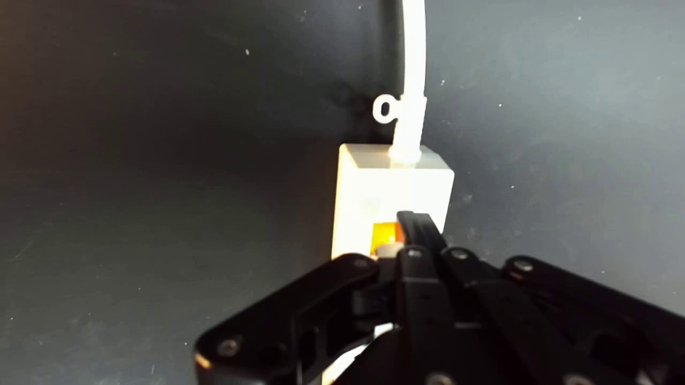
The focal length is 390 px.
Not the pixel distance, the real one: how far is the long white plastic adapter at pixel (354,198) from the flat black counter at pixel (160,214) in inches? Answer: Best guess: 4.2 in.
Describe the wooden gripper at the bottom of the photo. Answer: The gripper isn't wooden; it's black with metal screws.
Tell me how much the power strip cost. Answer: Can't tell from the photo.
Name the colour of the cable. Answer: White.
